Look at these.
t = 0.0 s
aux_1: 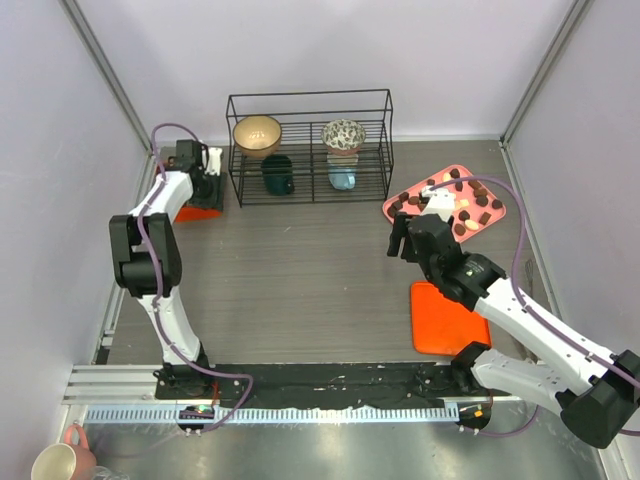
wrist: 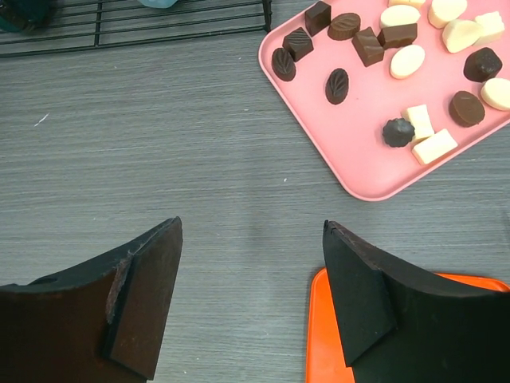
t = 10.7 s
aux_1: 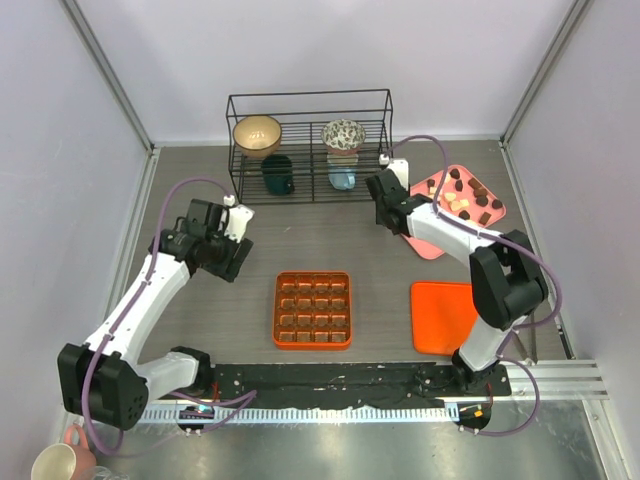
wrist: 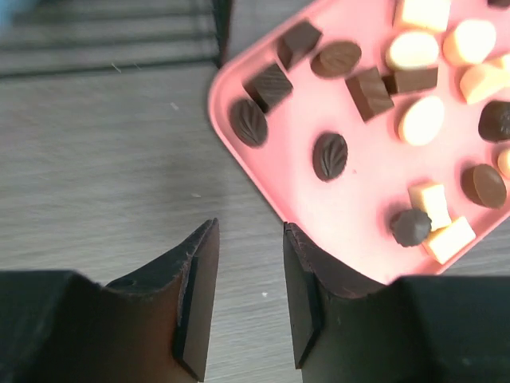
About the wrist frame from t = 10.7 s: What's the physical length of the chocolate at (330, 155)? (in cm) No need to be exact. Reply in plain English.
It measures roughly 3 cm.
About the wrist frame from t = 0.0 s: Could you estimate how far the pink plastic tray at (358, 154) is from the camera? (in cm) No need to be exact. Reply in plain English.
Close to 32 cm.
